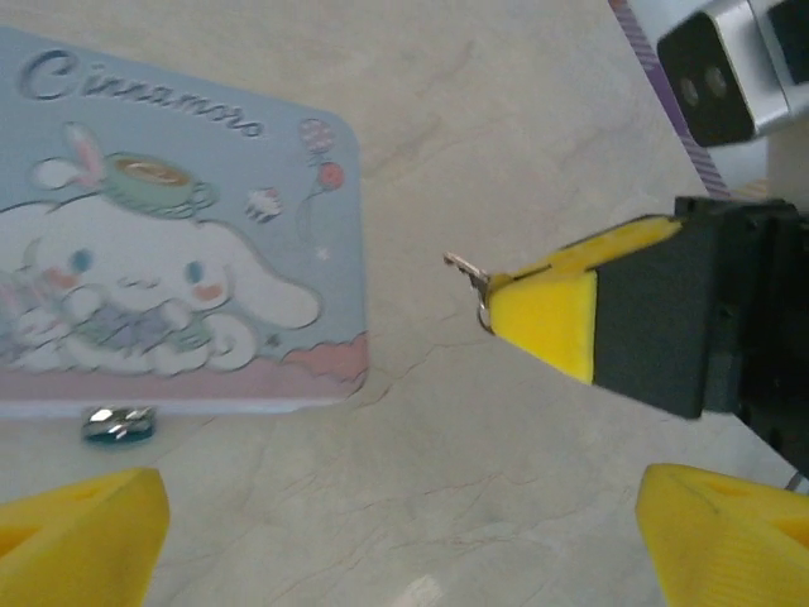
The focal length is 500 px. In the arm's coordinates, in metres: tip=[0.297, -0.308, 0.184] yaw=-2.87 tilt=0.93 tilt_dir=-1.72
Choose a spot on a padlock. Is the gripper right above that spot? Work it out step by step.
Padlock: pixel (118, 424)
Spot straight below the gripper: (228, 496)
Offset right in the image: about -0.051 m
Offset up in the image: about 0.027 m
Image right, in the arm's axes = (cos(yaw), sin(yaw)) = (cos(-2.87), sin(-2.87)) = (-0.963, -0.268)
Image up, in the arm's axes = (-sin(yaw), cos(yaw)) = (0.268, -0.963)
Move = offset right * image right + offset up * image up = -0.051 * (-0.963, -0.268) + 0.027 * (0.268, -0.963) = (0.056, -0.012) m
New position = tip + move = (0.297, -0.308) + (0.056, -0.012) = (0.353, -0.320) m
Distance to move = sqrt(0.056^2 + (-0.012)^2) = 0.057 m
Lined up (within 0.02 m)? 0.057 >= 0.02, so no
